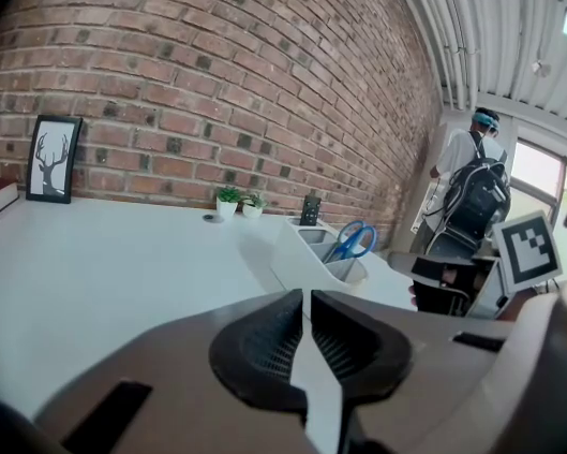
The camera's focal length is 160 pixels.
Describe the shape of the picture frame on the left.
The picture frame is rectangular.
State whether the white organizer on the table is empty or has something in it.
The white organizer has something in it.
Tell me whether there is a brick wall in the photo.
Yes, there is a brick wall behind the table.
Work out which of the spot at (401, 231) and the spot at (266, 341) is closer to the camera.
the spot at (266, 341)
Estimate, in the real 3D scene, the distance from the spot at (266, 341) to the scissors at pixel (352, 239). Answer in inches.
about 9.2 in
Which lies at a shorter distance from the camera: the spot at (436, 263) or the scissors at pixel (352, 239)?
the spot at (436, 263)
